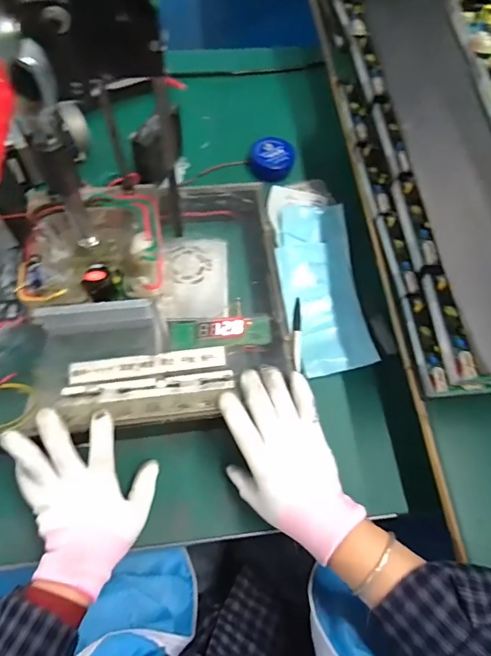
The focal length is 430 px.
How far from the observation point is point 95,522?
430 millimetres

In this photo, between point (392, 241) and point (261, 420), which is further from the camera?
point (392, 241)

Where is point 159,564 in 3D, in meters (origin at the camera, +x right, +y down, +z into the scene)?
(-0.101, 0.279, 0.514)

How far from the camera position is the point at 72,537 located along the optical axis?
42.1 cm

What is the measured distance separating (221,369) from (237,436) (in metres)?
0.074

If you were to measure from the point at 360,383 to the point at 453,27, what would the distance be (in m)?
0.432

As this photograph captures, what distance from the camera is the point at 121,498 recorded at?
448 mm

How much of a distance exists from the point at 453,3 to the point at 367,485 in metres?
0.568

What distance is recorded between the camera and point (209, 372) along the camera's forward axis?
46.2cm

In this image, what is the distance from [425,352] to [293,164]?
363 millimetres

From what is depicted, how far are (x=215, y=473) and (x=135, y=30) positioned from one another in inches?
16.36

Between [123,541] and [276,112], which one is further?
[276,112]

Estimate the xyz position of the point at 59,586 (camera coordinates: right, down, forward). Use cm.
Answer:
(-17.1, 23.7, 39.8)

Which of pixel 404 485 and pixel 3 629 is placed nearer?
pixel 3 629

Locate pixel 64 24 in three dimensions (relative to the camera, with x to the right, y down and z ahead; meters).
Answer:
(-0.121, -0.202, 0.288)

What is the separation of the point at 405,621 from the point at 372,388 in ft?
0.820

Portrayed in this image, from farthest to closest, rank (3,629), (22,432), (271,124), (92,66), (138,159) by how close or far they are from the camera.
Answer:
(271,124) > (138,159) > (22,432) > (3,629) > (92,66)

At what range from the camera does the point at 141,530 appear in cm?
44.8

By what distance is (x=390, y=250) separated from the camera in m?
0.520

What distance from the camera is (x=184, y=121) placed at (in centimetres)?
68.1

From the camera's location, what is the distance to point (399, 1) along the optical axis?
0.524 m

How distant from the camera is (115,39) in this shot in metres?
0.310

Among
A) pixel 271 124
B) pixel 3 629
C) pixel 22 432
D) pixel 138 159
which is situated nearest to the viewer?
pixel 3 629
